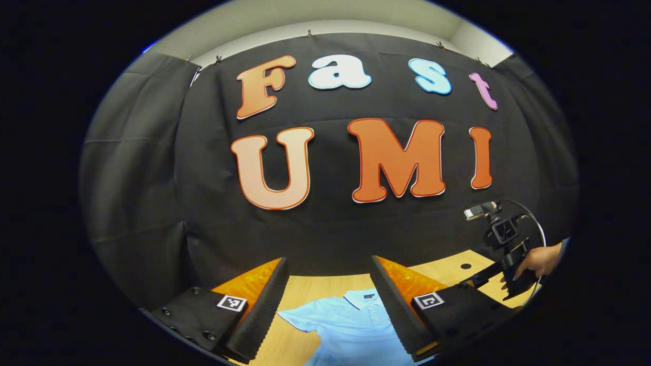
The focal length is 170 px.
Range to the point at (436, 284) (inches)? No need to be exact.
3 inches
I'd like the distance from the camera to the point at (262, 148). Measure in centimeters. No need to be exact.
58 centimeters
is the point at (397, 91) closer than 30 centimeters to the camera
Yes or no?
No
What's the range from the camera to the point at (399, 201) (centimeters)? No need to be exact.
56 centimeters
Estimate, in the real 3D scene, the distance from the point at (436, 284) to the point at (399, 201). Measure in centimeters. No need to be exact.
52 centimeters
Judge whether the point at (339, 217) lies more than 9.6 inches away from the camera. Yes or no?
Yes
